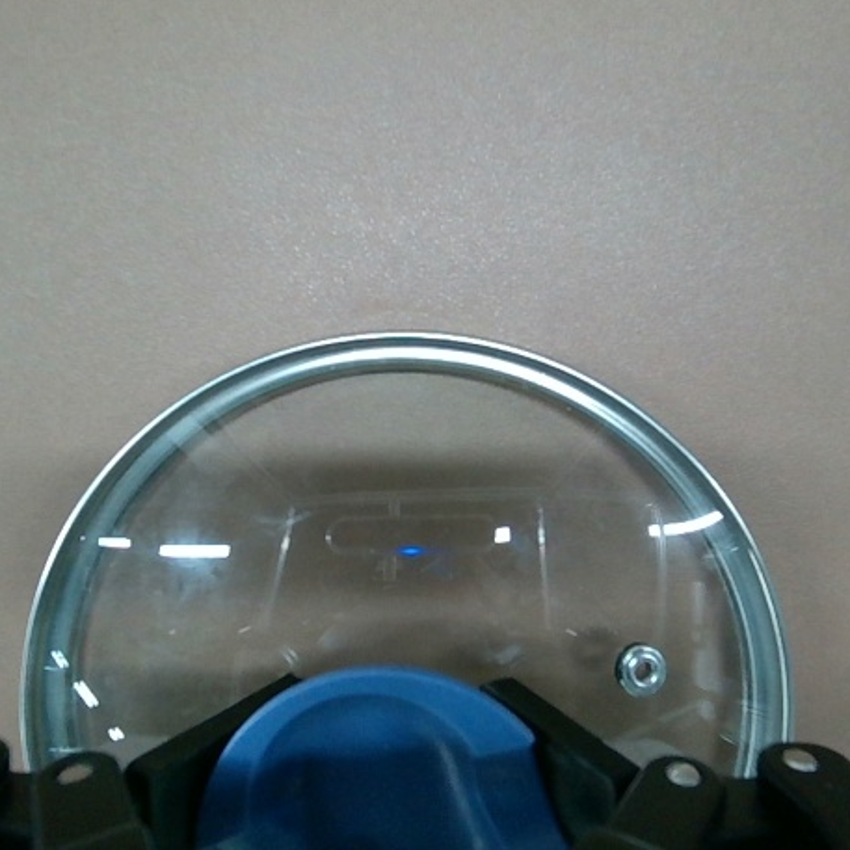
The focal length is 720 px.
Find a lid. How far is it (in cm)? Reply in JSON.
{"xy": [445, 504], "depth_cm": 17.5}
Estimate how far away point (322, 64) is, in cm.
15.9
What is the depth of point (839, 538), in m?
0.17
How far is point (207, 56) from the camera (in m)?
0.16
